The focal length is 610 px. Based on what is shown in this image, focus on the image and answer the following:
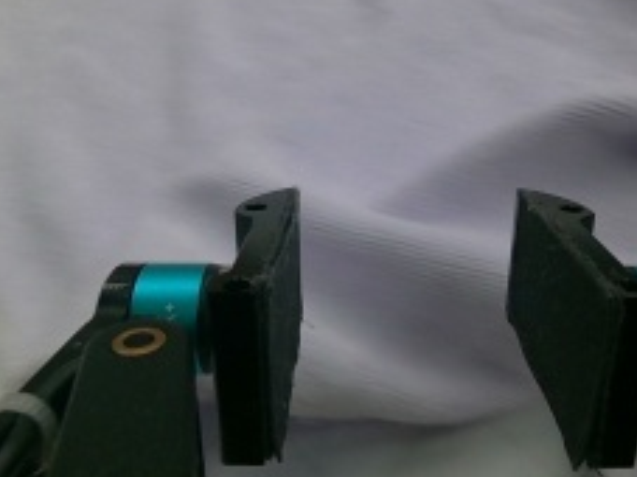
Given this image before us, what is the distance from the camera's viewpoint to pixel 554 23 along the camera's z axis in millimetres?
257

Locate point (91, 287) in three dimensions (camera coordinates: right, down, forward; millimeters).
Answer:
(-68, 15, 187)

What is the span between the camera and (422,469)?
15.6 centimetres

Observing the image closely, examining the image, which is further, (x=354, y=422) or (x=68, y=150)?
(x=68, y=150)

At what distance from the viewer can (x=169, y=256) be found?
7.57 inches

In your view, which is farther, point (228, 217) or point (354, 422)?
point (228, 217)

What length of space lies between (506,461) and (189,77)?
0.18 m

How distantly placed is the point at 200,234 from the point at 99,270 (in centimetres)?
3.2

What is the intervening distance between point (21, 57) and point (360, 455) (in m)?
0.21

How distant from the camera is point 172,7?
0.27m

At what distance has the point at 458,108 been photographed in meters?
0.23

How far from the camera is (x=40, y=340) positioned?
177mm

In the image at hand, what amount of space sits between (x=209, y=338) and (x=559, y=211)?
5.6 centimetres

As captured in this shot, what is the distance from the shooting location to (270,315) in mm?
77

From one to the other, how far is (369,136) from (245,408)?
159 millimetres

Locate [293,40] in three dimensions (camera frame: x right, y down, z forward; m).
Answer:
(-0.010, -0.084, 0.256)

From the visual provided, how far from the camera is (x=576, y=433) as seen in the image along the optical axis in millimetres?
78

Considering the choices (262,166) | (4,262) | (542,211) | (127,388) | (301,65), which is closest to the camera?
(127,388)

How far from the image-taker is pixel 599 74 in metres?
0.24

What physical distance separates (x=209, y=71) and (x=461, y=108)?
102 millimetres

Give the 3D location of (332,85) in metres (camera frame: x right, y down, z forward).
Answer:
(0.006, -0.061, 0.240)

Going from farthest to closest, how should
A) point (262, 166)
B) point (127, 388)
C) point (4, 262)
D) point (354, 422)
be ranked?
1. point (262, 166)
2. point (4, 262)
3. point (354, 422)
4. point (127, 388)

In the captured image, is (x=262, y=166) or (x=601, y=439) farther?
(x=262, y=166)
